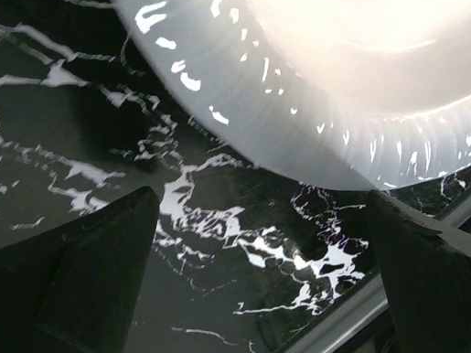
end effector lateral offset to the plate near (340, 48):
Right: 1.2 inches.
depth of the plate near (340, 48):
5.5 inches.
